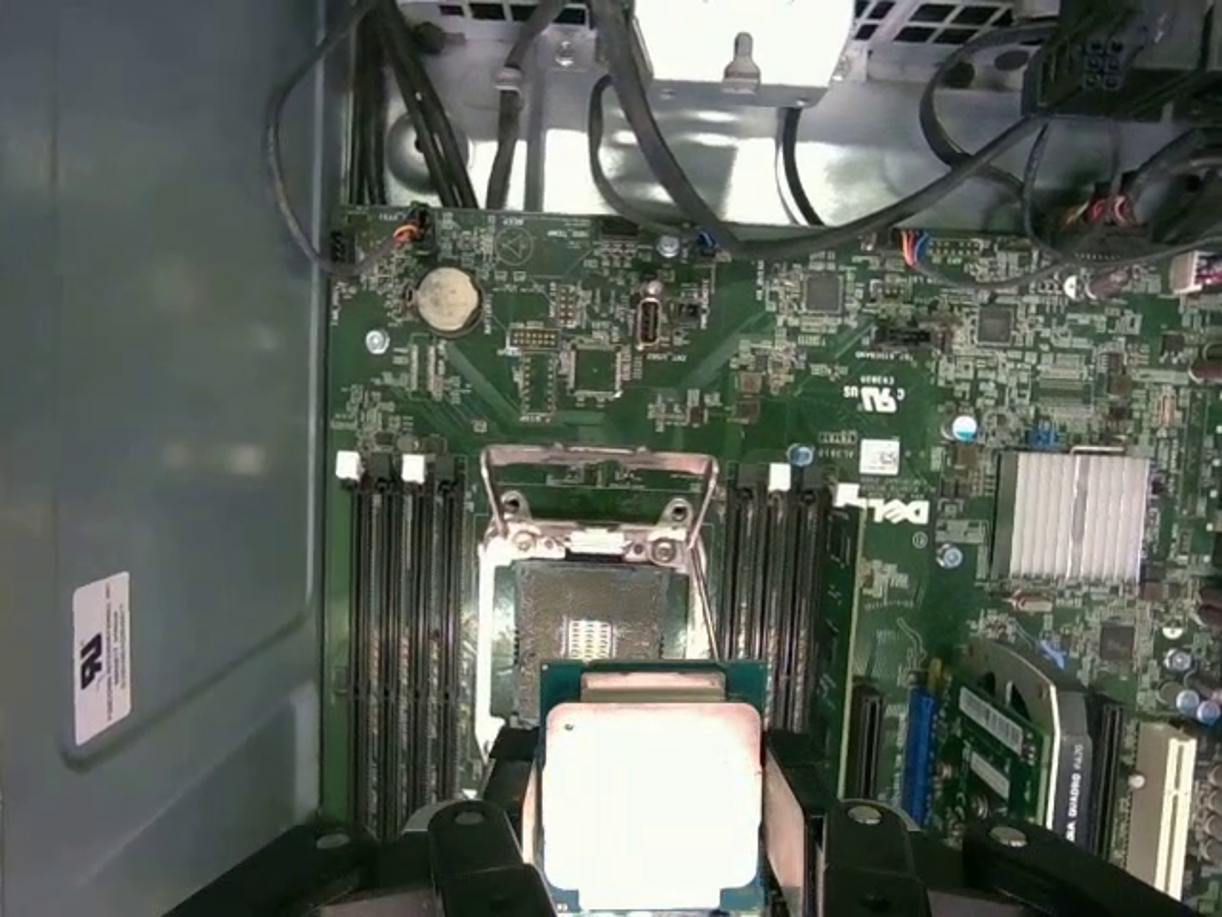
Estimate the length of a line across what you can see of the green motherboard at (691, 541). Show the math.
True size ~ 30.2 cm
Opposite edges: (326, 507), (1199, 590)
Apparent size = sqrt((1199 - 326)**2 + (590 - 507)**2) = 877 px
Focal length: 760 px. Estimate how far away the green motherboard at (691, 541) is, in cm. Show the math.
Depth = focal length * true size / apparent size = 760 * 30.2 / 877 = 26.2 cm
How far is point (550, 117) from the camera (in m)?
0.26
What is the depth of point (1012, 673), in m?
0.21
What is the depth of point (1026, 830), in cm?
10.2
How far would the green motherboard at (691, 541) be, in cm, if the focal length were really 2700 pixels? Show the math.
Depth = focal length * true size / apparent size = 2700 * 30.2 / 877 = 93.0 cm
